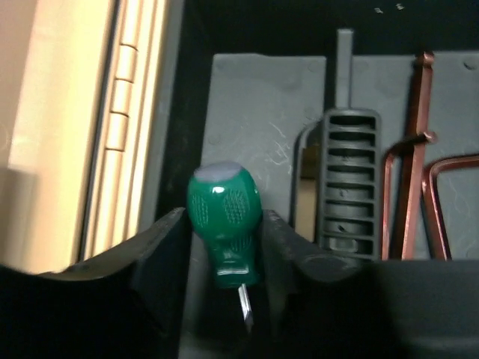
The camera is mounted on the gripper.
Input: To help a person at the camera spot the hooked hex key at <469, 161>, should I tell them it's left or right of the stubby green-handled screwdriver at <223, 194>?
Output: right
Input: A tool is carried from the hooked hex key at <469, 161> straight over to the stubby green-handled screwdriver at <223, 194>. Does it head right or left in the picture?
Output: left
